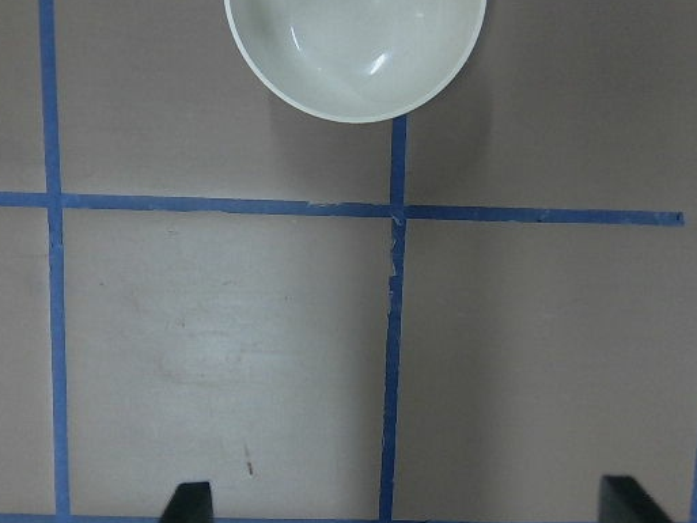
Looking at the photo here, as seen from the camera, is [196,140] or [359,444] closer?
[196,140]

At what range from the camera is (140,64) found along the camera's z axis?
43.0 centimetres

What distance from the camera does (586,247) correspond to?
1.489ft

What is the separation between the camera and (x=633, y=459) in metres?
0.48

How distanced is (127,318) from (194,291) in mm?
53

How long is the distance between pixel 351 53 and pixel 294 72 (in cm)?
4.4

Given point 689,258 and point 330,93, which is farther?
point 689,258

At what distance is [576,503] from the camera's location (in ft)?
1.58

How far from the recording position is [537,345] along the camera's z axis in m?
0.46

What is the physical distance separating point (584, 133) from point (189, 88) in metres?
0.28

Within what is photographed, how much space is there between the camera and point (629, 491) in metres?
0.13

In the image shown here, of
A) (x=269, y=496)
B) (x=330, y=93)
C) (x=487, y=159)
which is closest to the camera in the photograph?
(x=330, y=93)

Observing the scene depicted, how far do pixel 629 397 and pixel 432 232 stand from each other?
0.20 meters

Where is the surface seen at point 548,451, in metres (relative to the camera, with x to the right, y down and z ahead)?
(0.151, 0.144, 0.475)

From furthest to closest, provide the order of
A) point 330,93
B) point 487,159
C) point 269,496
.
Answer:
point 269,496 > point 487,159 > point 330,93

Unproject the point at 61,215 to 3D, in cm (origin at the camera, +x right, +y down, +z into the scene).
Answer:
(-20.0, -3.2, 44.2)

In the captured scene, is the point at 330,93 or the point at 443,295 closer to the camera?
the point at 330,93

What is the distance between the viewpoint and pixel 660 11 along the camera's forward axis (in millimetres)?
432

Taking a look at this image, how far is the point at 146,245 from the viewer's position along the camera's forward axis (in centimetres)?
44.6

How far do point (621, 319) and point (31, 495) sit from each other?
17.96 inches

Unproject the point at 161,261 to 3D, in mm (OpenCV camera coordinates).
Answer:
(-133, 0, 448)

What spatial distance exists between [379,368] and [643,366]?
19.7cm

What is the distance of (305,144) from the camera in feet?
1.45
